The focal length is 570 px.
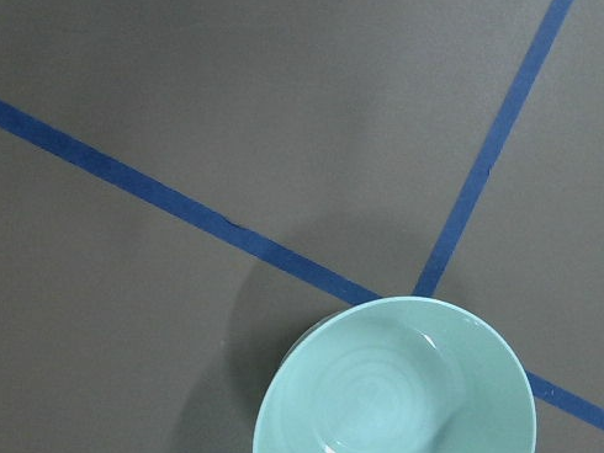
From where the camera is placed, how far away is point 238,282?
0.839 feet

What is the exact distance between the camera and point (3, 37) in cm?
23.7

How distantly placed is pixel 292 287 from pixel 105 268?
8.1 cm

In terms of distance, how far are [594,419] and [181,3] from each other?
0.28 metres

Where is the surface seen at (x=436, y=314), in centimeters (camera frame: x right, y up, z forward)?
(5.6, -3.6, 23.3)

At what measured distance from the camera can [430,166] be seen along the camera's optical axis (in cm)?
26.7

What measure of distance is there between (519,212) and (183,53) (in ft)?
0.57

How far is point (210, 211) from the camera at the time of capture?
252mm

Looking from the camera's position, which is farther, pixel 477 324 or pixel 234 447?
pixel 234 447

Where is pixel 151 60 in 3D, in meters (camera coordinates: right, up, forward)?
(-0.064, 0.070, 0.246)

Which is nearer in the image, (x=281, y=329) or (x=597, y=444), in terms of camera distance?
(x=281, y=329)

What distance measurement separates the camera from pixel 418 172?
0.27 metres

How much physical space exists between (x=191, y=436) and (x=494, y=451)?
0.441 feet

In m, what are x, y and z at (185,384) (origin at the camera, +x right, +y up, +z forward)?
(-0.051, -0.070, 0.254)

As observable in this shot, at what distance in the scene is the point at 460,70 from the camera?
267 mm

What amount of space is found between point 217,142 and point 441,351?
139mm

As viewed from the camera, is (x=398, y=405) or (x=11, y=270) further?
(x=398, y=405)

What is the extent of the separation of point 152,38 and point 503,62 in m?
0.16

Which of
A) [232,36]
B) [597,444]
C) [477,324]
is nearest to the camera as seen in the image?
[477,324]

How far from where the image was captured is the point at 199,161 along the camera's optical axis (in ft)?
0.82

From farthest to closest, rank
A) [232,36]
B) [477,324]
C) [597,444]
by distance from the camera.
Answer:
[597,444]
[232,36]
[477,324]

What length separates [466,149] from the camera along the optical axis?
26.9cm

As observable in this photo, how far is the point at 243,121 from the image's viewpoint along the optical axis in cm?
25.3
